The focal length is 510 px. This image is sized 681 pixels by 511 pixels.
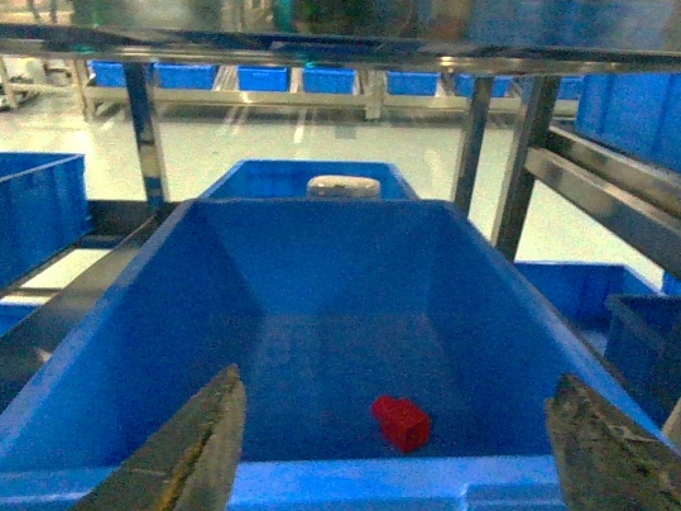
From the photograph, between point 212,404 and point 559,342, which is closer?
point 212,404

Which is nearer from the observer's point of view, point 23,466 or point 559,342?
point 23,466

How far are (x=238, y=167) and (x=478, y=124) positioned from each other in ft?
1.606

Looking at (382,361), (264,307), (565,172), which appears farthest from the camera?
(565,172)

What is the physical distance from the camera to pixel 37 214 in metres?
0.917

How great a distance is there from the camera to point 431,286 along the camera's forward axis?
2.331 feet

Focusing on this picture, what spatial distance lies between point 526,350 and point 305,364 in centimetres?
29.3

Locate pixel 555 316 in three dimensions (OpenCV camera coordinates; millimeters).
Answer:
(165, 47, 384)

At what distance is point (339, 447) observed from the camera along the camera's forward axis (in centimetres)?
48.8

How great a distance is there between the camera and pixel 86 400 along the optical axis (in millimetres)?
330

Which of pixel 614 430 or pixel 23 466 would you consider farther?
pixel 23 466

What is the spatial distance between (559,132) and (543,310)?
0.684 metres

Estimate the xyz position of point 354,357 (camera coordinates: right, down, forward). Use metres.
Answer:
(0.018, 0.128, 0.633)

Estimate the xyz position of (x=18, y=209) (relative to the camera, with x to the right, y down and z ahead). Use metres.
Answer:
(-0.541, -0.077, 0.856)

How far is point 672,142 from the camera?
0.778 meters

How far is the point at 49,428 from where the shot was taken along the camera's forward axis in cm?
28.3

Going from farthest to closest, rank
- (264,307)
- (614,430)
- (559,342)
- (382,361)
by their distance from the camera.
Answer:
1. (264,307)
2. (382,361)
3. (559,342)
4. (614,430)

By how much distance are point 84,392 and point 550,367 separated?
32.1 centimetres

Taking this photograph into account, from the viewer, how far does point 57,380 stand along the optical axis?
0.297m

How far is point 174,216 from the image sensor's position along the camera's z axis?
0.598 m

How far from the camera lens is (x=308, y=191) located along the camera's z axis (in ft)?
3.037

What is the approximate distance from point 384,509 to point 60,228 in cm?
97.8

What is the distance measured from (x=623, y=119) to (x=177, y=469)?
1046mm
